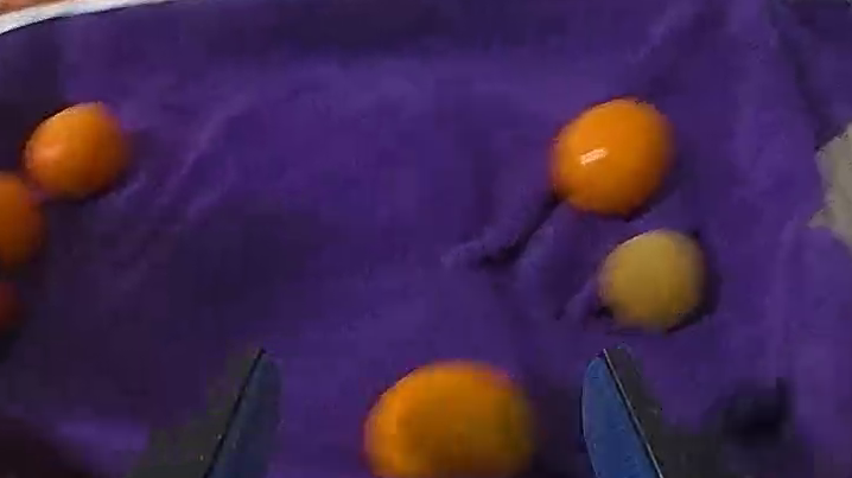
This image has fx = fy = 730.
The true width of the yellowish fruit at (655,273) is 1.0 inches.
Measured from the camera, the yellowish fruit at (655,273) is 6.8 inches away.
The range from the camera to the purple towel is 9.7 inches.
